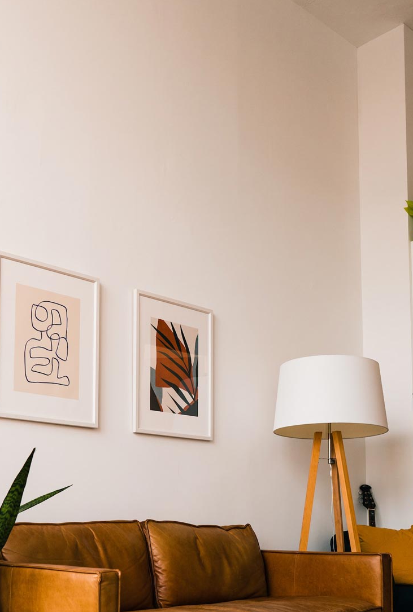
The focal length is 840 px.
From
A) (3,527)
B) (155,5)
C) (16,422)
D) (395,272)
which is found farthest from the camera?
(395,272)

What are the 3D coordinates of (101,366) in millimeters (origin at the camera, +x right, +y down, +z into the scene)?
(-442, 255, 3515)

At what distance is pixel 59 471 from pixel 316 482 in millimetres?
1595

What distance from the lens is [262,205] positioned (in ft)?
14.8

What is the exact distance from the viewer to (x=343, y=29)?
5.36 metres

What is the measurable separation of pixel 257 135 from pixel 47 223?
1.60m

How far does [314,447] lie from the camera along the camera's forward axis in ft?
13.6

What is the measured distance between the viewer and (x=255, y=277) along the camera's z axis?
4391 mm

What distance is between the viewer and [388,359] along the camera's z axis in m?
5.03

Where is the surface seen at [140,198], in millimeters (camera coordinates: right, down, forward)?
(-300, -484, 3830)

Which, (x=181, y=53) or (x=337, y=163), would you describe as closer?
(x=181, y=53)

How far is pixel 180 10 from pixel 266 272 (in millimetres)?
1382

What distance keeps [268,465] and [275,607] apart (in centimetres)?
128

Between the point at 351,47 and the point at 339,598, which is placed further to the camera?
the point at 351,47

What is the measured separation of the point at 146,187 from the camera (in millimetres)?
3869

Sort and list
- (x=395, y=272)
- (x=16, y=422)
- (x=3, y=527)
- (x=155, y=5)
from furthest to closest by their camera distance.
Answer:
(x=395, y=272) → (x=155, y=5) → (x=16, y=422) → (x=3, y=527)

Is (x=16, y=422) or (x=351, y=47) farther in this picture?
(x=351, y=47)

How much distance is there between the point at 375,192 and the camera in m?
5.25

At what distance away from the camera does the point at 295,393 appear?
156 inches

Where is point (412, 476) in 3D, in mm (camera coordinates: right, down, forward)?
(1167, 970, 4759)

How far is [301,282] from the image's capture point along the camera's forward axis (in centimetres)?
471

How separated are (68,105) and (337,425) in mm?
2019

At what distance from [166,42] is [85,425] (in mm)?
1934
